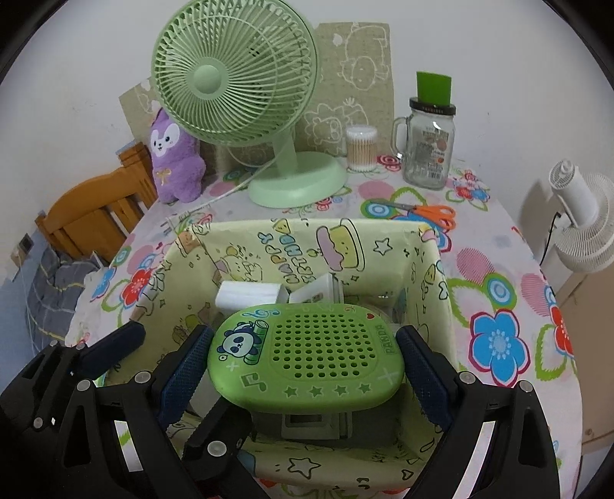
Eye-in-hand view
From the viewpoint of this photo, the yellow birthday-print box at pixel (434, 276) is 4.8 inches away.
From the green desk fan at pixel (234, 85) to the yellow birthday-print box at pixel (434, 276) it is 9.7 inches.
Measured point to point, the spot at (284, 135) and the orange-handled scissors at pixel (434, 213) are 9.8 inches apart.
In the real scene, the green panda-print speaker at pixel (307, 357) and the white charger at pixel (250, 294) are separated by 3.9 inches, point to point.
Of the orange-handled scissors at pixel (434, 213) and the green desk fan at pixel (234, 85), the one farther from the camera is the orange-handled scissors.
